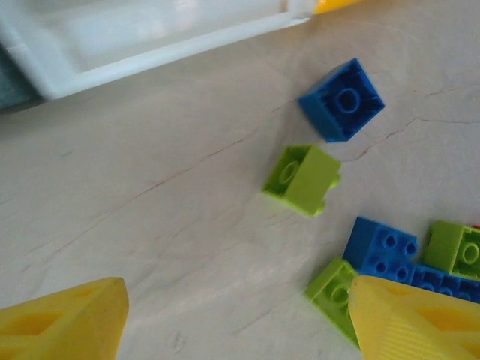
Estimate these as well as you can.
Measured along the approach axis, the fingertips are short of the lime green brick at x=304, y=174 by 60mm.
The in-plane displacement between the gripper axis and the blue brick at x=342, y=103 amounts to 56mm right and 41mm up.
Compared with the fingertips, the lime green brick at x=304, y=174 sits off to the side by 32mm right.
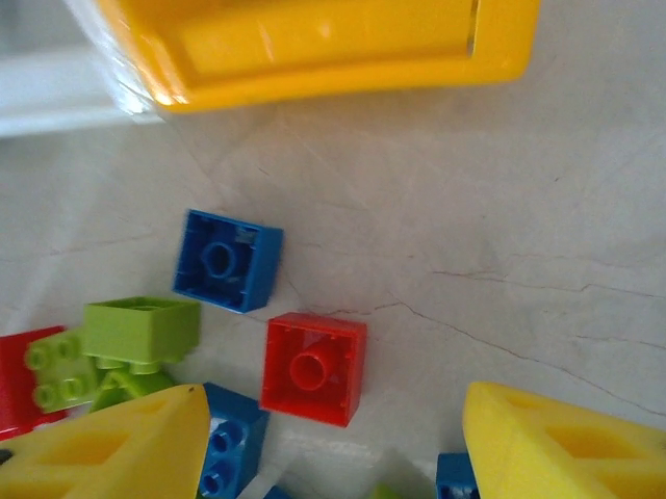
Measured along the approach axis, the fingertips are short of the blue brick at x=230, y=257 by 71mm.
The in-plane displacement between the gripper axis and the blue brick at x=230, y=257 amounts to 39mm left and 1mm up.
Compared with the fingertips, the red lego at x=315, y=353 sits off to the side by 6mm left.
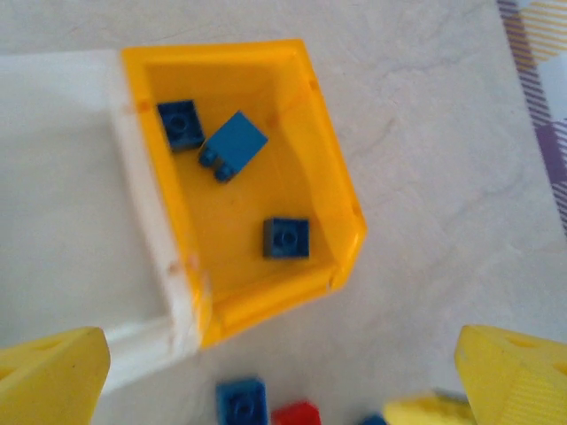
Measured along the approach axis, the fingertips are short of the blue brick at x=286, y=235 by 168mm.
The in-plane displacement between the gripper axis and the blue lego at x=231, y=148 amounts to 34mm left and 5mm up.
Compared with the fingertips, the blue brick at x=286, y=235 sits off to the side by 6mm right.
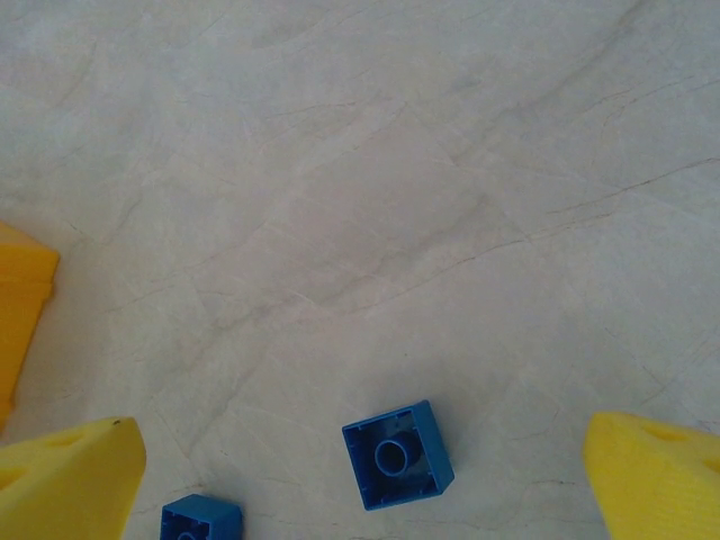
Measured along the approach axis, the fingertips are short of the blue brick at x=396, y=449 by 59mm.
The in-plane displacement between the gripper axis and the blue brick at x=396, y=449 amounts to 15mm right and 70mm down.
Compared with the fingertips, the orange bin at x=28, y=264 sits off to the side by 221mm left.
